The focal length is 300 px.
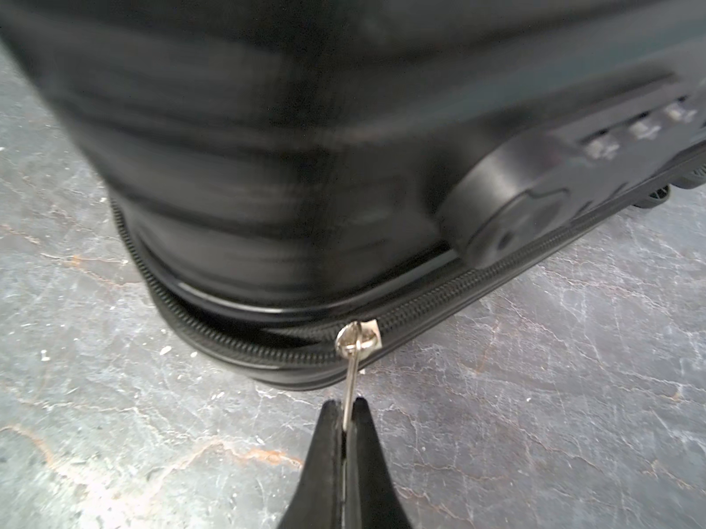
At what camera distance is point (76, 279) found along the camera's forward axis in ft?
0.711

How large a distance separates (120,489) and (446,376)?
7.92 inches

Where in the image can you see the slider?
(358, 338)

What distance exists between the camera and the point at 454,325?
22.3 cm

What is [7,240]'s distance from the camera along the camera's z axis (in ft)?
0.741

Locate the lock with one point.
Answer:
(522, 201)

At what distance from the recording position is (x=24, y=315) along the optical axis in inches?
7.91

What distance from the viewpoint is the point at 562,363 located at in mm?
216

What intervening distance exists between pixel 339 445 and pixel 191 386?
0.151 m

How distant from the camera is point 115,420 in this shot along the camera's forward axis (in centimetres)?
17.7

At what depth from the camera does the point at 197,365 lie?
0.641 feet

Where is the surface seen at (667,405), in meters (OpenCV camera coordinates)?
(0.211, 0.089, 0.209)

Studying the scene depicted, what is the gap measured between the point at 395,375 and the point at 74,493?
0.626 ft

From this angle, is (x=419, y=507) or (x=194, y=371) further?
(x=194, y=371)

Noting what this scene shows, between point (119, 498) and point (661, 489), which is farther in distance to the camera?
point (661, 489)

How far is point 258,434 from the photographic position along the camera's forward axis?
180 mm

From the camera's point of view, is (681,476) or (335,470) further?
(681,476)

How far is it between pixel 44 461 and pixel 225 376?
10.2cm

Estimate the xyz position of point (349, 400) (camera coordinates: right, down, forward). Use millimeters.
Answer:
(-1, 39, 92)
